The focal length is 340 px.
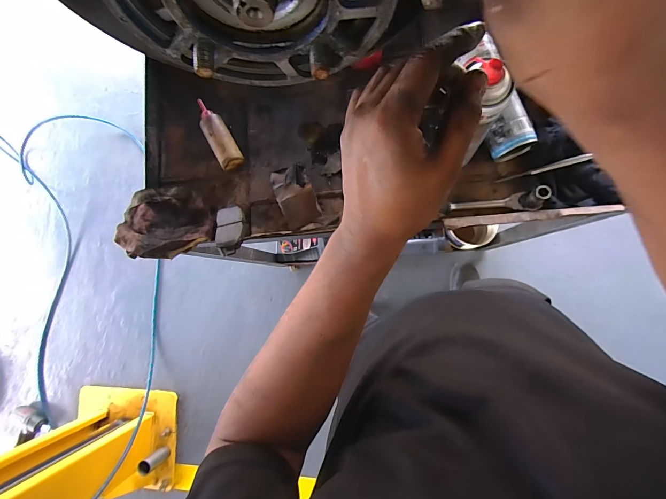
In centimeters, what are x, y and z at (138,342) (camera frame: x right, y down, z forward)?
(-83.6, 40.0, 145.6)

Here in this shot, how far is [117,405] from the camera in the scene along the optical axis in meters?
1.474

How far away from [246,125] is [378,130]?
510mm

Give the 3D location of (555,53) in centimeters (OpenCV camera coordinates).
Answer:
(9.7, -8.6, 14.9)

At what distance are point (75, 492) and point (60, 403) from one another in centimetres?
56.0

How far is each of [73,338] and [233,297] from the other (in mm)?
744

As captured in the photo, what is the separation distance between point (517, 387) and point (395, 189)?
162 millimetres

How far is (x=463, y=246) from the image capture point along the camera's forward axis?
3.836 feet

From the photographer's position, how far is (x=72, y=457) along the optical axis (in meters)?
1.108

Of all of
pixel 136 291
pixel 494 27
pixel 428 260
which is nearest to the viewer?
pixel 494 27

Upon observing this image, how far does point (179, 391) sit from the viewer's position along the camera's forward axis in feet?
4.796

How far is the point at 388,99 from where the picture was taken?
201 millimetres

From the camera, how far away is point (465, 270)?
1286mm

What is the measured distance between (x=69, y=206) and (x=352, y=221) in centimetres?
168.0

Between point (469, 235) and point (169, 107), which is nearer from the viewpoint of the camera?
point (169, 107)

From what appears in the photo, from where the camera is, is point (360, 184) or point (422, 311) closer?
point (360, 184)

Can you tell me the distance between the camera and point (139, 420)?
1.324 meters

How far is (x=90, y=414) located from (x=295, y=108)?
156.1 cm

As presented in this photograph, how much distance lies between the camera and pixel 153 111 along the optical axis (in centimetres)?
62.7

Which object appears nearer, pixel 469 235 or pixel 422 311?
pixel 422 311

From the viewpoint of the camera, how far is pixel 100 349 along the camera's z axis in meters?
1.482

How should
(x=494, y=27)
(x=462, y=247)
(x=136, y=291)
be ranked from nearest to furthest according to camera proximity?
(x=494, y=27) < (x=462, y=247) < (x=136, y=291)

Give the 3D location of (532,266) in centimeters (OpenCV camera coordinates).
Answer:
(74.4, 6.5, 126.4)
